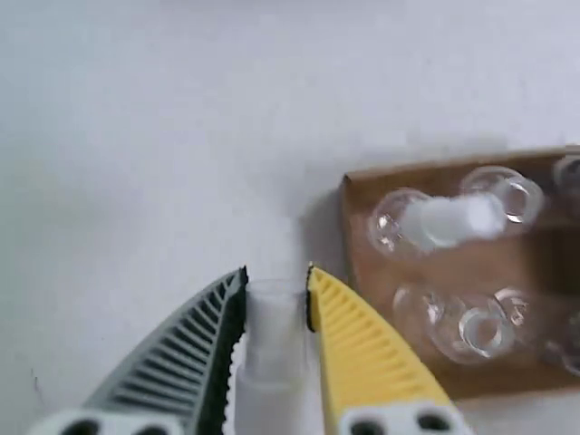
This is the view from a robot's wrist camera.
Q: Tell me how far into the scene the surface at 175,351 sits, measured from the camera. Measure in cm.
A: Depth: 9.6 cm.
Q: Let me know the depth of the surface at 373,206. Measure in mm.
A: Roughly 305 mm from the viewpoint.
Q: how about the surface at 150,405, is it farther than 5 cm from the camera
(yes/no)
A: Yes.
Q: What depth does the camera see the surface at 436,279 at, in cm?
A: The camera is 30.1 cm from the surface at 436,279.
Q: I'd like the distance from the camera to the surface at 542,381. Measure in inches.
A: The surface at 542,381 sits about 10.5 in away.
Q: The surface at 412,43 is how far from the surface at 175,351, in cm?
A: Around 30.0 cm.
